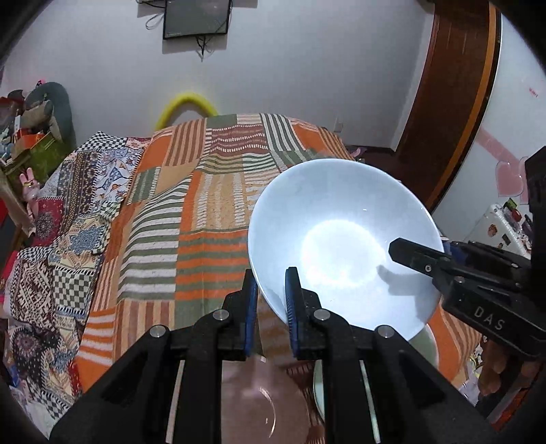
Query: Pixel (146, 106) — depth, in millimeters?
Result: about 1069 mm
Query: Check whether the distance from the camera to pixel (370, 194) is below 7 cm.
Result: no
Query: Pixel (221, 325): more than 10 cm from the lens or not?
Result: no
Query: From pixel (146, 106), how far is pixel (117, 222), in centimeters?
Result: about 113.8 cm
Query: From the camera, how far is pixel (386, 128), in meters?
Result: about 1.886 m
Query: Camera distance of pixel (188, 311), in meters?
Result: about 0.237 m
